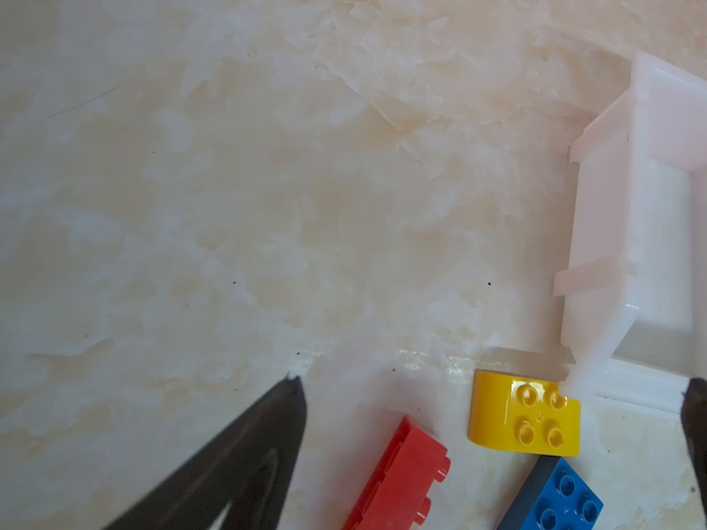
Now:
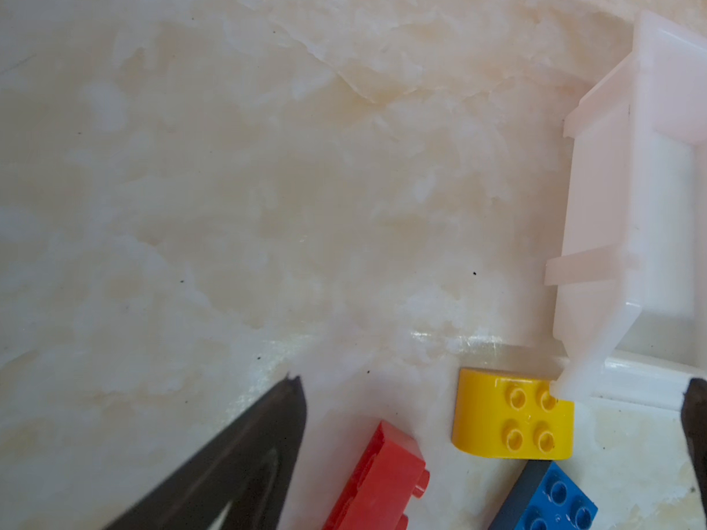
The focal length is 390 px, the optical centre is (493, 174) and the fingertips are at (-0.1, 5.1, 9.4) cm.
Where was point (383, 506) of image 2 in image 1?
[408, 489]
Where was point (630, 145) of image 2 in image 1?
[628, 168]
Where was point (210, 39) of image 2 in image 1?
[263, 73]
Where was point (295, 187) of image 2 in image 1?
[332, 202]
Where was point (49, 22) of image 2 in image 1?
[131, 58]
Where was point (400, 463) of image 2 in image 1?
[425, 448]
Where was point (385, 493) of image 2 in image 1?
[411, 476]
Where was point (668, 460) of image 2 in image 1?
[670, 465]
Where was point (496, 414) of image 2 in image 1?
[509, 411]
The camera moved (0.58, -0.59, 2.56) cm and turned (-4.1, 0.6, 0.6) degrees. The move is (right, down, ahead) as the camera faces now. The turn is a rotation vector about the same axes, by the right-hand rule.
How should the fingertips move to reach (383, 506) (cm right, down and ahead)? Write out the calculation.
Same point in image 1: (408, 489)
Lens distortion: small
Corrected for the turn = (408, 489) rotated by (4.1, -0.6, -0.6) degrees = (411, 447)
Disparity in y = 447 - 506 = -59 px
Pixels from centre = 447 - 174 = 273 px
Depth = (focal length · move down - pixels from centre · move ahead) / disparity = (390 · (-0.59) - 273 · 2.56) / (-59) = (-230.1 - 698.88) / (-59) = -928.98 / (-59) = 15.7 cm
Right of the camera ≈ -4.4 cm
Down from the camera ≈ 12.5 cm
From the fingertips = (right, down, depth) - fingertips = (-4.4, 12.5, 15.7) - (-0.1, 5.1, 9.4) = (-4.3, 7.4, 6.3) cm
If I closed now, would that point be between the fingertips? no
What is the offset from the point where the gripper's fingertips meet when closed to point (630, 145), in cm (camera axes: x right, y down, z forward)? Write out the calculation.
Same point in image 1: (628, 168)
Lens distortion: small
Corrected for the turn = (628, 168) rotated by (4.1, -0.6, -0.6) degrees = (624, 139)
Disparity in x = 624 - 630 = -6 px, too small to triangulate
Depth by eye ≈ 17.7 cm
Right of the camera = (x - centre x) · depth / focal length = (630 - 493) · 17.7 / 390 = 6.2 cm
Down from the camera = (y - centre y) · depth / focal length = (145 - 174) · 17.7 / 390 = -1.3 cm
From the fingertips = (right, down, depth) - fingertips = (6.2, -1.3, 17.7) - (-0.1, 5.1, 9.4) = (6.3, -6.4, 8.3) cm
If I closed now, would that point be between the fingertips? no
